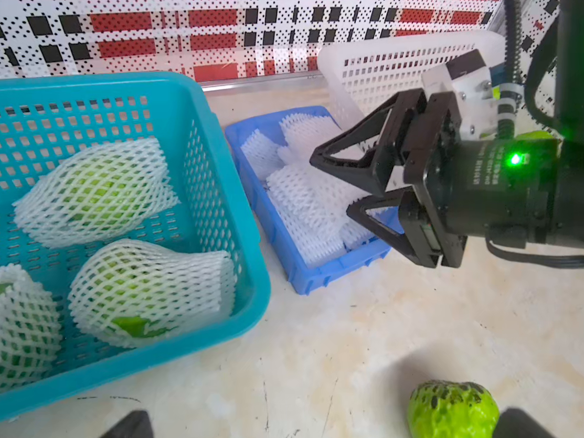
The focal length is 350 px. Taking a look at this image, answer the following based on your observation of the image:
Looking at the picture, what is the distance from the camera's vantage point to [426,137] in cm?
19.4

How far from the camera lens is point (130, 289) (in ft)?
0.860

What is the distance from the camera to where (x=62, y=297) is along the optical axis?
1.090 feet

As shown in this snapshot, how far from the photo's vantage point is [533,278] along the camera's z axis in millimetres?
420

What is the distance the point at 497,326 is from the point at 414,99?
0.963 feet

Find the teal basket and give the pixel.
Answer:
[32,87]

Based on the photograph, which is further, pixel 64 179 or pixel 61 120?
pixel 61 120

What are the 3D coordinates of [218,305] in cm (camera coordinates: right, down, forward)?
(-5.1, 5.8, 25.8)

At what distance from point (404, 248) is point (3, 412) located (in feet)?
0.838

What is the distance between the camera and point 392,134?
0.200m

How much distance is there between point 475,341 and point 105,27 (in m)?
0.559

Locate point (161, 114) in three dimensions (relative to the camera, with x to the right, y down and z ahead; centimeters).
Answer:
(-12.9, -9.9, 37.6)

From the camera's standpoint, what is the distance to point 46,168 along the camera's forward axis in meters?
0.372

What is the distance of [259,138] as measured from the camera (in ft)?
1.360

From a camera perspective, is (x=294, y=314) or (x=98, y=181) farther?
(x=294, y=314)

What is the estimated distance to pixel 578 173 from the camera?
15.6cm

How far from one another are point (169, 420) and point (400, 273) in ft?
0.870
